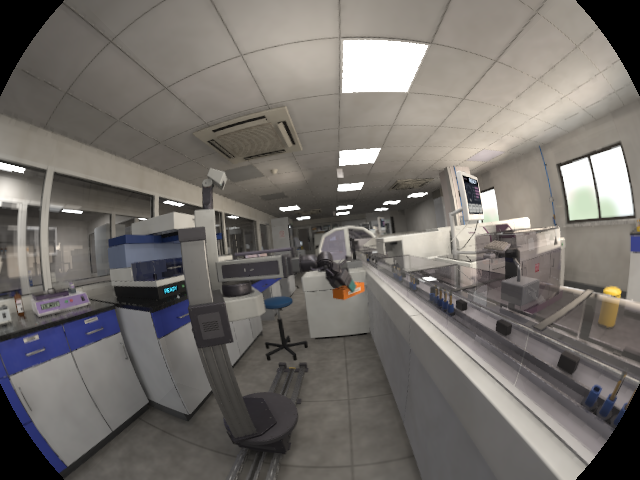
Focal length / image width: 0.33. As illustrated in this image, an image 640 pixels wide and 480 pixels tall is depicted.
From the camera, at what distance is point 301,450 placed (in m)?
0.769

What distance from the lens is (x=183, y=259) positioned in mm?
670

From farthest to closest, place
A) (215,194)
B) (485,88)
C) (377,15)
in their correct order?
(215,194) → (485,88) → (377,15)

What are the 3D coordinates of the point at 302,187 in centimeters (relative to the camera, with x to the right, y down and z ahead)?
(-36.9, -110.6, 434.7)

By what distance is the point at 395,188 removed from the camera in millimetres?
4983

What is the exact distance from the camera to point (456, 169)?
3.408 m

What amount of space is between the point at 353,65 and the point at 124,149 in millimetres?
2309

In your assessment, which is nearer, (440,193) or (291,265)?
(291,265)

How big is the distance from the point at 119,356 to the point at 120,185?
176.6cm

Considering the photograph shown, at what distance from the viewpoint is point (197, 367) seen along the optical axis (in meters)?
1.152

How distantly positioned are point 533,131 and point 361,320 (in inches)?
140.12

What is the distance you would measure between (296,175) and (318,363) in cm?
289.2

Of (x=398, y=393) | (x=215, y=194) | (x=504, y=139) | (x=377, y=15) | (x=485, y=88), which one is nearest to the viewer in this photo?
(x=377, y=15)

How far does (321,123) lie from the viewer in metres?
1.908

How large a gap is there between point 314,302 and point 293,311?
4.645ft

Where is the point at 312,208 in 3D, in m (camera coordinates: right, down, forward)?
(-0.259, -1.088, 7.242)

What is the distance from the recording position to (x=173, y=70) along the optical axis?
798 mm

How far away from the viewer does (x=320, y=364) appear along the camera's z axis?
1782 mm

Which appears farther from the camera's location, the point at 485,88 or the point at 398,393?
the point at 485,88

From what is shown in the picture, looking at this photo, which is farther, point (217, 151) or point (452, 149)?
point (452, 149)

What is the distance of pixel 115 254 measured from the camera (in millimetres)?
1107

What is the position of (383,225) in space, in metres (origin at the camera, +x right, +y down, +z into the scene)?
(1.626, -0.371, 5.236)

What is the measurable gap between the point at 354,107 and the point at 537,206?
3.685 m
